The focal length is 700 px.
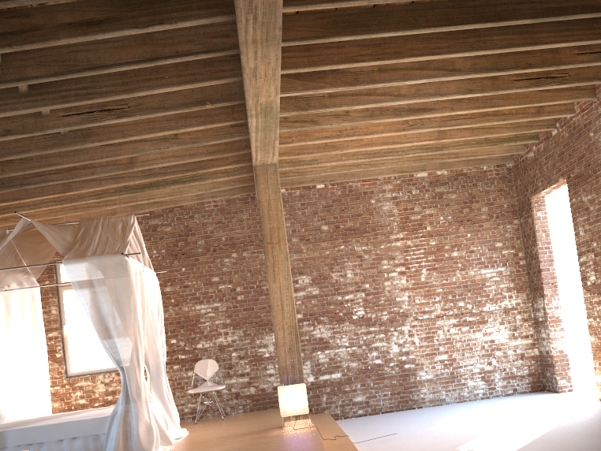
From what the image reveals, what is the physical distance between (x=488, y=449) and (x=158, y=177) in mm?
5304

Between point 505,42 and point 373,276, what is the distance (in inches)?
199

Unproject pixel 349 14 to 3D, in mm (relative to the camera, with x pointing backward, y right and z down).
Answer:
(-5868, 393, -1710)

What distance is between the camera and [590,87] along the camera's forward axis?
8.36 metres

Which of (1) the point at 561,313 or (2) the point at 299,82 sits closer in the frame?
(2) the point at 299,82

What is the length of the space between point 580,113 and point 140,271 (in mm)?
5711

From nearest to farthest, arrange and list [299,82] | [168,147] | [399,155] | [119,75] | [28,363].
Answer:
[119,75] < [299,82] < [168,147] < [28,363] < [399,155]

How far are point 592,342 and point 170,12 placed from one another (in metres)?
6.76

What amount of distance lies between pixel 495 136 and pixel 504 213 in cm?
203

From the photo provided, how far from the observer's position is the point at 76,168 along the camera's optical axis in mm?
8545

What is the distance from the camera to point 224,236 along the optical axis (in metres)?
10.9

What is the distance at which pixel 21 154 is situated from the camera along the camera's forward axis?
290 inches

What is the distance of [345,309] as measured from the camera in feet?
35.4

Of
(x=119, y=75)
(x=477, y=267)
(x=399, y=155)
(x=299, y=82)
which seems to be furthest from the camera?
(x=477, y=267)

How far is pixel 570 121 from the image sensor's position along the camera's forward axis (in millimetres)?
9068

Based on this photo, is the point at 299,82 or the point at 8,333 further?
the point at 8,333

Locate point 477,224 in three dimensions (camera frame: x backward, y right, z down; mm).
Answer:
(-11096, 2837, -19)

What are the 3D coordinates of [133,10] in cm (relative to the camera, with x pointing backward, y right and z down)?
(-518, -119, -151)

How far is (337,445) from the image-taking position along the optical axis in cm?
713

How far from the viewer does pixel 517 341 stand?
1079cm

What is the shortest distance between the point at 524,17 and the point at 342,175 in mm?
5368

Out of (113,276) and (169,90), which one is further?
(113,276)

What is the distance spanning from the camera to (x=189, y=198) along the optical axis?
35.8 feet
